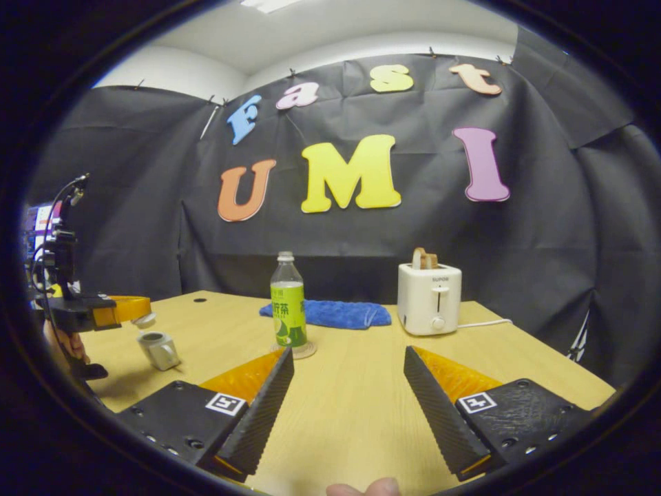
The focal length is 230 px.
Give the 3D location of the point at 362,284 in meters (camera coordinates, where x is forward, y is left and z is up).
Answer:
(0.687, -0.101, -0.131)

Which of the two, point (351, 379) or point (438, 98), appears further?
point (438, 98)

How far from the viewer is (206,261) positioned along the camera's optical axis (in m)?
0.95

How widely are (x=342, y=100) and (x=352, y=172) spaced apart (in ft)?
1.49

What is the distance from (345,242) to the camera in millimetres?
705

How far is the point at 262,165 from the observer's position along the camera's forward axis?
0.89 metres

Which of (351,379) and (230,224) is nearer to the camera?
(351,379)

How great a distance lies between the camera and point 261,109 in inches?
37.90

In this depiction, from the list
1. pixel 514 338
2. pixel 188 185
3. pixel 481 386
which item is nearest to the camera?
pixel 481 386

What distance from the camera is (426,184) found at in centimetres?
60.5

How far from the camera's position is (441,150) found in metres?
0.59

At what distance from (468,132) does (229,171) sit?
1057 millimetres

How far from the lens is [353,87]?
75.9cm

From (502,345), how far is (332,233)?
60.8 cm

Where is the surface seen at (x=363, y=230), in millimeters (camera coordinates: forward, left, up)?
(686, -103, 63)

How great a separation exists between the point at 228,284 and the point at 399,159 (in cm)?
88.8

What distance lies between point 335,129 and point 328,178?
25.9 cm

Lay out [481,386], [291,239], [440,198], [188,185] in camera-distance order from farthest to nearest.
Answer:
[188,185] > [291,239] > [440,198] > [481,386]

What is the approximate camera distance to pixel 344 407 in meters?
0.21

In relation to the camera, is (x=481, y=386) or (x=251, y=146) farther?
(x=251, y=146)

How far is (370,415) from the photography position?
0.19 metres

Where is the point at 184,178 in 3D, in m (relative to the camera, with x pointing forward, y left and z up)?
(1.040, 0.887, 0.475)

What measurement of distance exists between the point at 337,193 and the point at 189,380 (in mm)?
715
